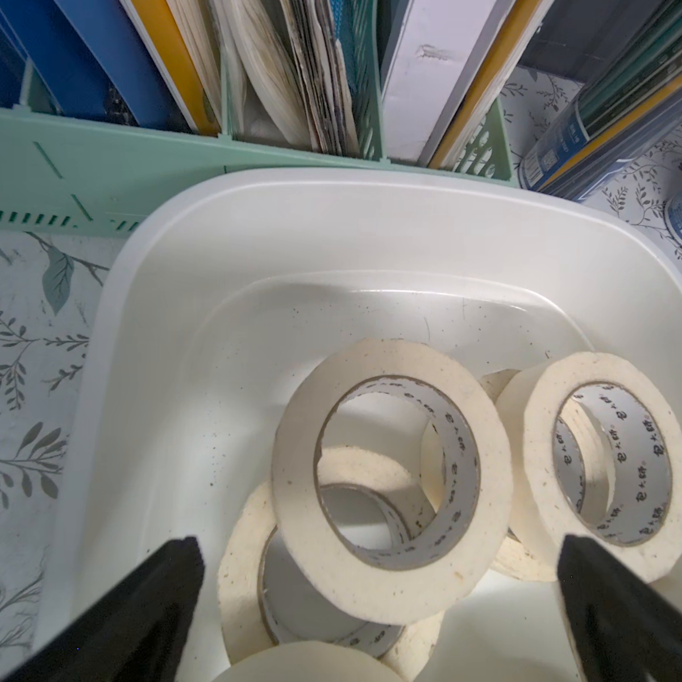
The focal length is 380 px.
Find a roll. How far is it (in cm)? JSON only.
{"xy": [396, 586], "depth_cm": 16.0}
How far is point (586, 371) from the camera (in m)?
0.22
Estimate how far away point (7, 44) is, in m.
0.16
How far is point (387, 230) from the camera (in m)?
0.23
